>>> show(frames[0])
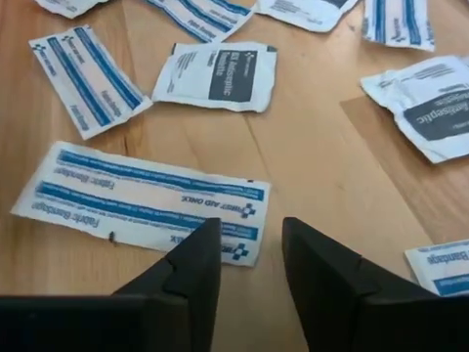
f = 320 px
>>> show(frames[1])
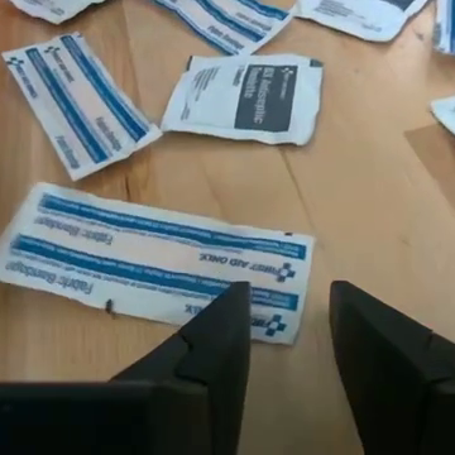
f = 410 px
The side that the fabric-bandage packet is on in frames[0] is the left.
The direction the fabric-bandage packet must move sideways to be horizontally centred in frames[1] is right.
